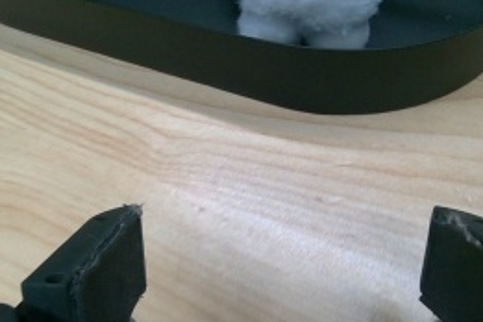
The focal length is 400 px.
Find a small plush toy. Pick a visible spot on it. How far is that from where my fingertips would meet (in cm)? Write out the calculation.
Where the fingertips would meet: pixel (282, 239), depth ≈ 11.2 cm
Small plush toy: pixel (321, 19), depth ≈ 14.0 cm
Forward = object depth - fingertip depth = 14.0 - 11.2 = 2.8 cm
Right of the fingertips ≈ 1.6 cm
Down from the fingertips ≈ -7.6 cm
Distance = √(forward² + right² + down²) = √(2.8² + 1.6² + (-7.6)²) = 8.3 cm
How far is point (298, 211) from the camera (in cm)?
13.6
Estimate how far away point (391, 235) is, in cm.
12.8
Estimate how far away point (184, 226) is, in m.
0.138
